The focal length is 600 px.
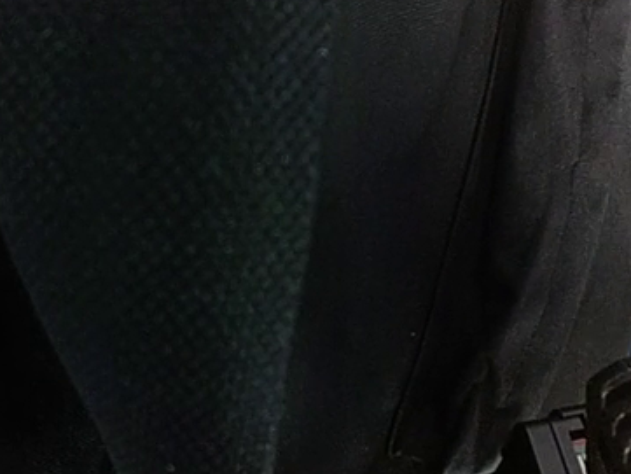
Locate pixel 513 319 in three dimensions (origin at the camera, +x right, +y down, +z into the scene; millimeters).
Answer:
(73, 30, 209)

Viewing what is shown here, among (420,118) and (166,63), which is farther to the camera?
(420,118)

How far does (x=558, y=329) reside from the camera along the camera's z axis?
0.222 m

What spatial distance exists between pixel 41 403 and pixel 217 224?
0.054m

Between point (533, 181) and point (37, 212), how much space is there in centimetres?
18.3

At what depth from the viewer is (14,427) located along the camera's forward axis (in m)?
0.082

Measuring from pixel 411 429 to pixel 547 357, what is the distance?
0.205ft

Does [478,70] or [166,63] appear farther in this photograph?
[478,70]

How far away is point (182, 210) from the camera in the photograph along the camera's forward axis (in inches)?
2.06

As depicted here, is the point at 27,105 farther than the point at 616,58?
No

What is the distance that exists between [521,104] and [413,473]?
13.9 centimetres

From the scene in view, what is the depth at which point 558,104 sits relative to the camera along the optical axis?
0.672ft

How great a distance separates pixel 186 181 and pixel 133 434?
27mm

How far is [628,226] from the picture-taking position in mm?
262

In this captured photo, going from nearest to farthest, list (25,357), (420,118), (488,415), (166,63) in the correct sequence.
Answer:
(166,63) → (25,357) → (420,118) → (488,415)

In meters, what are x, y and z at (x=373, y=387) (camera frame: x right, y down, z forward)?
(0.020, 0.049, 0.191)

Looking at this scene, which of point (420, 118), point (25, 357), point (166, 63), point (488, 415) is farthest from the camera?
point (488, 415)

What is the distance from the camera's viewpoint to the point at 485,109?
7.82 inches

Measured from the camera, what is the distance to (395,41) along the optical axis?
0.161m

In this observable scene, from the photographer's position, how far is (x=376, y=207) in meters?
0.172

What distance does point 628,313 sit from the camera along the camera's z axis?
0.285 meters

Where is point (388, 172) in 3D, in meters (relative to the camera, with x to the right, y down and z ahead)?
(0.022, -0.019, 0.173)
